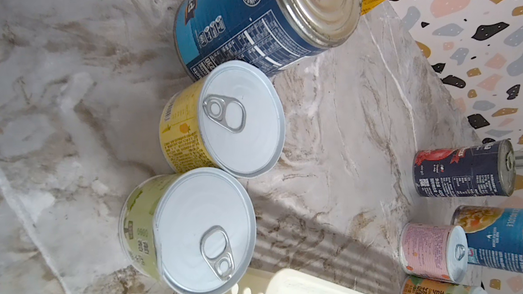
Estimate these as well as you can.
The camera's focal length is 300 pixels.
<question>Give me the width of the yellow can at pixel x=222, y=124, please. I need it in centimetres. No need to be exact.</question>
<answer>9 centimetres</answer>
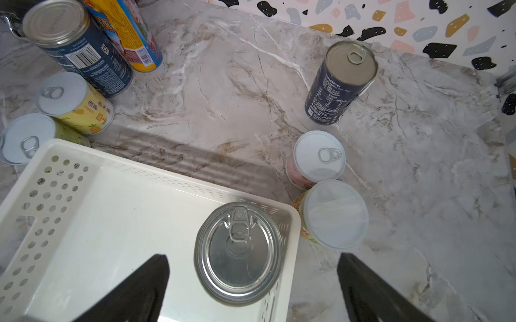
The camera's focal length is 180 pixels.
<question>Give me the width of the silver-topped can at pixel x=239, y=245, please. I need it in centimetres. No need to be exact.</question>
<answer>8 centimetres</answer>
